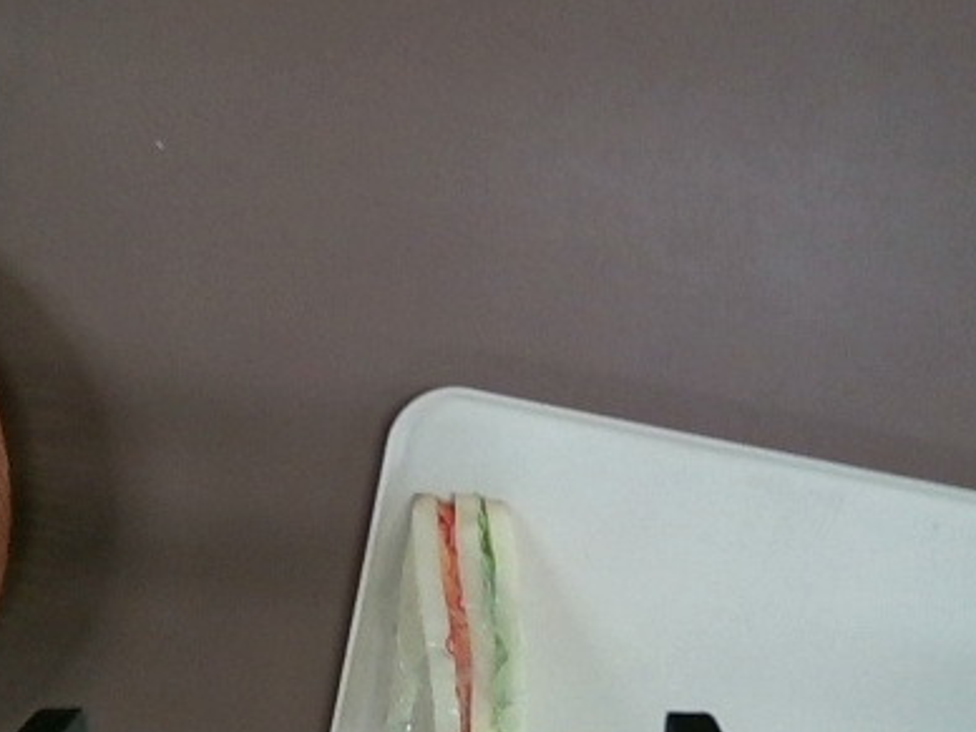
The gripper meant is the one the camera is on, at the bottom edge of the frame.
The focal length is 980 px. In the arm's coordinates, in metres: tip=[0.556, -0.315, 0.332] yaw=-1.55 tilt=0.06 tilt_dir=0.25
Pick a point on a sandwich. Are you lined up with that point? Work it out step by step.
Sandwich: at (469, 662)
Where the gripper would land: (437, 444)
Gap right in the picture ~ 0.014 m
Gap up in the picture ~ -0.089 m
Picture right, in the arm's axes = (cos(yaw), sin(yaw)) = (cos(-1.55), sin(-1.55)) = (0.021, -1.000)
Picture up, in the arm's axes = (-sin(yaw), cos(yaw)) = (1.000, 0.021)
Move = gap right * picture right + gap up * picture up = 0.014 * (0.021, -1.000) + (-0.089) * (1.000, 0.021) = (-0.089, -0.016) m
Goal = tip + move = (0.556, -0.315) + (-0.089, -0.016) = (0.467, -0.331) m
Distance to move = sqrt((-0.089)**2 + (-0.016)**2) = 0.090 m
Lined up (within 0.02 m)? 0.090 >= 0.02, so no
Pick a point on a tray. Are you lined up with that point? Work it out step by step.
Tray: at (856, 647)
Where the gripper would land: (437, 444)
Gap right in the picture ~ 0.215 m
Gap up in the picture ~ -0.109 m
Picture right, in the arm's axes = (cos(yaw), sin(yaw)) = (cos(-1.55), sin(-1.55)) = (0.021, -1.000)
Picture up, in the arm's axes = (-sin(yaw), cos(yaw)) = (1.000, 0.021)
Move = gap right * picture right + gap up * picture up = 0.215 * (0.021, -1.000) + (-0.109) * (1.000, 0.021) = (-0.104, -0.217) m
Goal = tip + move = (0.556, -0.315) + (-0.104, -0.217) = (0.452, -0.532) m
Distance to move = sqrt((-0.104)**2 + (-0.217)**2) = 0.241 m
Lined up (within 0.02 m)? 0.241 >= 0.02, so no
